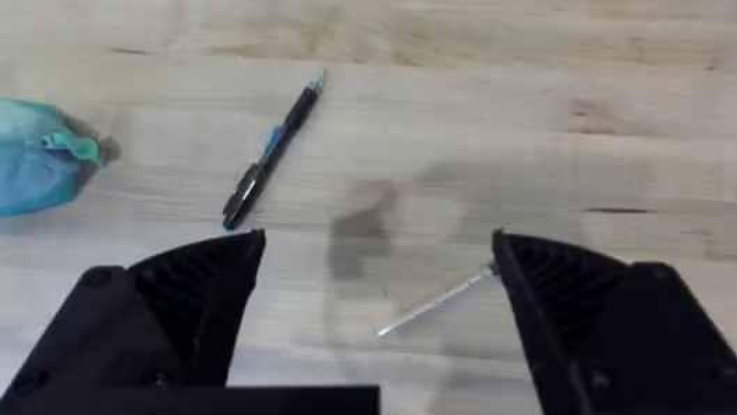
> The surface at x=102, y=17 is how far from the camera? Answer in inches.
16.3
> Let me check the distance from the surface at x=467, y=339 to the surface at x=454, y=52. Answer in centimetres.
22.4
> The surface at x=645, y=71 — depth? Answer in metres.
0.389
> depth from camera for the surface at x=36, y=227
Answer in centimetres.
41.6
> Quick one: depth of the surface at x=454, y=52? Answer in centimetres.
39.7
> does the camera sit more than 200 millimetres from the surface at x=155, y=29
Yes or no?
Yes.
